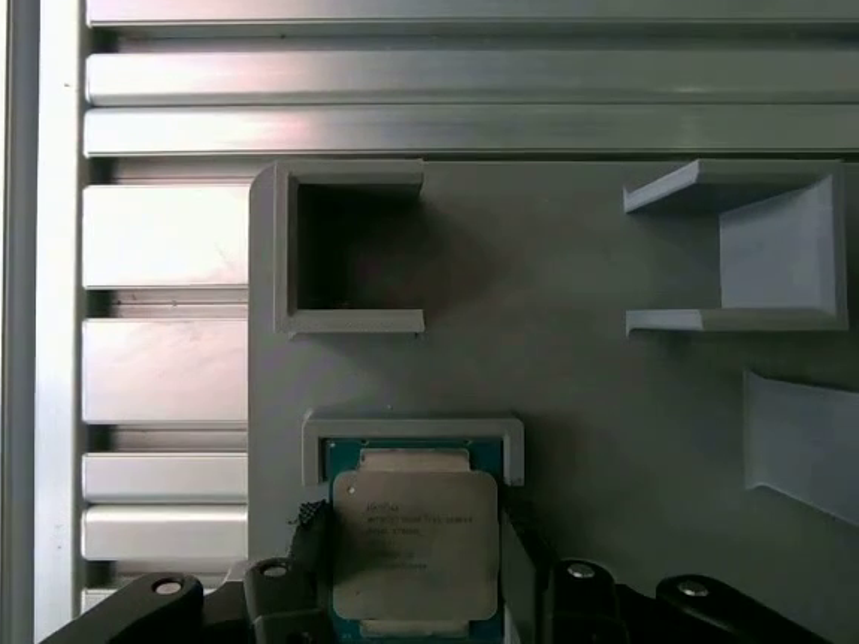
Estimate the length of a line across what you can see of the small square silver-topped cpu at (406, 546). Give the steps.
True size ≈ 4.1 cm
Opposite edges: (336, 546), (498, 546)
Apparent size = 498 − 336 = 162 px
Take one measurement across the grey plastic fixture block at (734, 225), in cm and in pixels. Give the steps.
True size ≈ 3.8 cm
Opposite edges: (733, 161), (737, 331)
Apparent size = √((737 − 733)² + (331 − 161)²) = 170 px
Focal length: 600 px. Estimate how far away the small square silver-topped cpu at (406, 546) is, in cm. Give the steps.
Distance = focal length × true size ÷ apparent size = 600 × 4.1 ÷ 162 = 15.2 cm
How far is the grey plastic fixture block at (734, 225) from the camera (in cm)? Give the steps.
Distance = focal length × true size ÷ apparent size = 600 × 3.8 ÷ 170 = 13.4 cm
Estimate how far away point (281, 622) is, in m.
0.091
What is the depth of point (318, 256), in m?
0.161
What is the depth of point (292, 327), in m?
0.130
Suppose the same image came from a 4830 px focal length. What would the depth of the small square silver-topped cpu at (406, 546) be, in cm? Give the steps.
Distance = focal length × true size ÷ apparent size = 4830 × 4.1 ÷ 162 = 122.2 cm
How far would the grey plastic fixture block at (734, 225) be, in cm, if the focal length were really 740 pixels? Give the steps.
Distance = focal length × true size ÷ apparent size = 740 × 3.8 ÷ 170 = 16.5 cm
